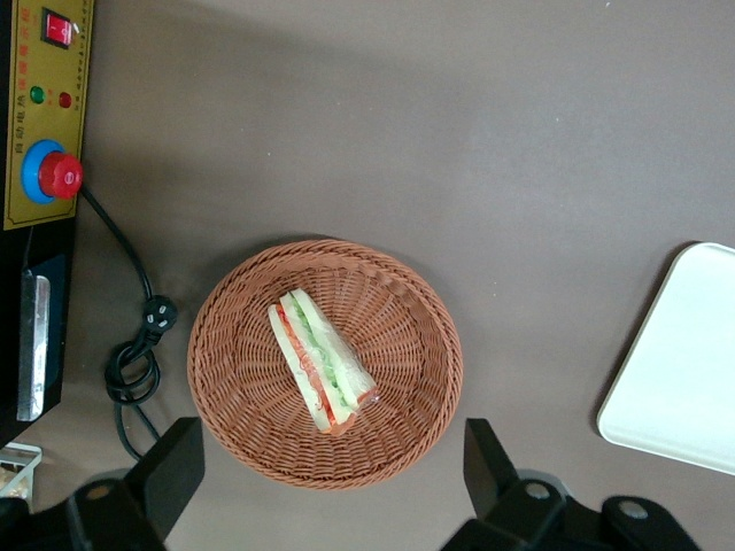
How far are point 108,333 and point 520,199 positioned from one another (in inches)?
19.46

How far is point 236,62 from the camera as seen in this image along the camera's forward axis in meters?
0.444

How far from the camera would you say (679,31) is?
0.441 m

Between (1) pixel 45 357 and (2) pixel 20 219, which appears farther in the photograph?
(1) pixel 45 357

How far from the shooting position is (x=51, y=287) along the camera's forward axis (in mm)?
430

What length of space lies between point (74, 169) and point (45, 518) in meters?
0.396

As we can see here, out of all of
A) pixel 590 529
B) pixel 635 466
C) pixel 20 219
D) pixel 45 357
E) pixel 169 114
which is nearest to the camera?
pixel 590 529

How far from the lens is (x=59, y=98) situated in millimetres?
403

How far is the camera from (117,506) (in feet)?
0.325

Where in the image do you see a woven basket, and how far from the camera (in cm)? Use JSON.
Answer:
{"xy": [402, 449], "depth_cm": 51.3}

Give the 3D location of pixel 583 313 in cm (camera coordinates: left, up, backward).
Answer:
(-24.9, -3.8, -51.8)

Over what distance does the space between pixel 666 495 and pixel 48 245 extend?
2.601ft

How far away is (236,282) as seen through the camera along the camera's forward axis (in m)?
0.445

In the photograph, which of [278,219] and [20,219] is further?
[278,219]

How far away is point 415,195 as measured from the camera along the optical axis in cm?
48.0

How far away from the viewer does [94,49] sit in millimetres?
439

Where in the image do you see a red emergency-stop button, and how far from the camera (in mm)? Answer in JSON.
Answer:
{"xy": [57, 175], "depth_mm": 393}

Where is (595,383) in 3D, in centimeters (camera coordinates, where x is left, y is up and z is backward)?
(-27.5, -12.6, -54.3)

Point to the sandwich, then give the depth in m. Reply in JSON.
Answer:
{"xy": [319, 359], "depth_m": 0.431}

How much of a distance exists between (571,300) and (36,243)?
55.6cm
